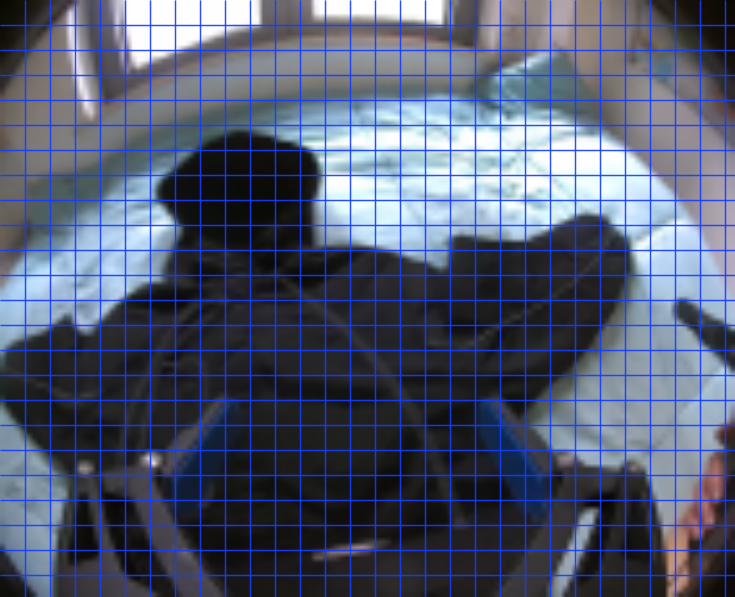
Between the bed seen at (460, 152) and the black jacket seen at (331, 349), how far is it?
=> Approximately 547 mm.
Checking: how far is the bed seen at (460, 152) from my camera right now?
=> I'd estimate 555 mm.
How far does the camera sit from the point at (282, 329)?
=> The depth is 314 mm.
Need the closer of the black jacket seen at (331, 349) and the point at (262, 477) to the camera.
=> The closer one is the point at (262, 477).
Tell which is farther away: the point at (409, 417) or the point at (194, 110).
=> The point at (194, 110) lies farther out.
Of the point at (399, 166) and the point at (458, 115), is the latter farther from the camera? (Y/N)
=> Y
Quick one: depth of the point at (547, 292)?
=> 342 mm, roughly.
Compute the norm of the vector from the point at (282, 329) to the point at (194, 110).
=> That's roughly 727 mm.
